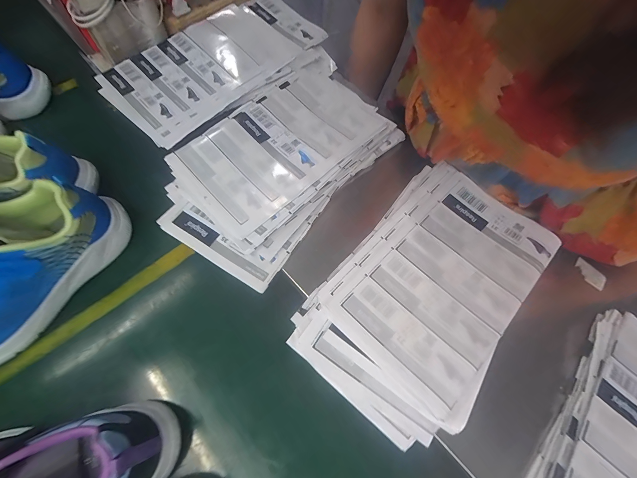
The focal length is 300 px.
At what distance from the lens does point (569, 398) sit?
28.6 cm

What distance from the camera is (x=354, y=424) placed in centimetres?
30.0

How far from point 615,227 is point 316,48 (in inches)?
17.21

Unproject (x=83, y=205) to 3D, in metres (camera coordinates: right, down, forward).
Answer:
(-0.237, -0.034, 0.300)

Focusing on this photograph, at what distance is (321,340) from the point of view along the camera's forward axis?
29.0 cm

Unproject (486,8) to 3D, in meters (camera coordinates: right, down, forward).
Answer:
(0.108, -0.148, 0.196)

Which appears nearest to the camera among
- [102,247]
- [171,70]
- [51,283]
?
[51,283]

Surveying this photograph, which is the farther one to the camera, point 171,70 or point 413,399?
point 171,70

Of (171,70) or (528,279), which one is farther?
(171,70)

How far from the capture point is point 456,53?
9.01 inches

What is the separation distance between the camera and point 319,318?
0.978 ft

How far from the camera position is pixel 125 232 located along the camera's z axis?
1.151 ft

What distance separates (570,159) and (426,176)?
16.5cm

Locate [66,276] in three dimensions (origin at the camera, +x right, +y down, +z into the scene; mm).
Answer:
(-260, 39, 306)

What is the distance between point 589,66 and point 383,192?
0.303 meters

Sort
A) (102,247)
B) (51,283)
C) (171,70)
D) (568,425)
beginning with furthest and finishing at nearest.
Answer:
(171,70)
(102,247)
(51,283)
(568,425)

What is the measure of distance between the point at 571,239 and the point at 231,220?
1.216ft

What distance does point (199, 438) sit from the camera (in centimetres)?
28.4

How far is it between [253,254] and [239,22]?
0.387 meters

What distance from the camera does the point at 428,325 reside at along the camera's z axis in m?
0.290

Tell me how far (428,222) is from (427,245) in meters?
0.031

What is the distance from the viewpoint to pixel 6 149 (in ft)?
1.096

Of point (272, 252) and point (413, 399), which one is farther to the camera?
point (272, 252)
